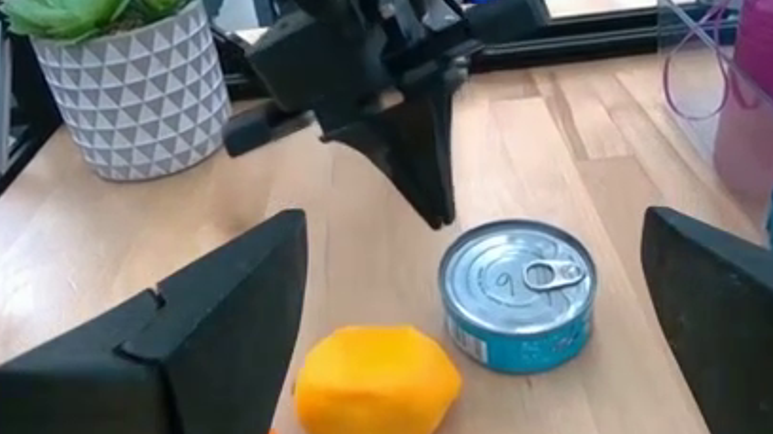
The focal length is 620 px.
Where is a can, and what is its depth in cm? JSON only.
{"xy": [520, 289], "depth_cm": 33.0}
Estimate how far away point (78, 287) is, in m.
0.407
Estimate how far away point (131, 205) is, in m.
0.482
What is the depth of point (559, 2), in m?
0.736
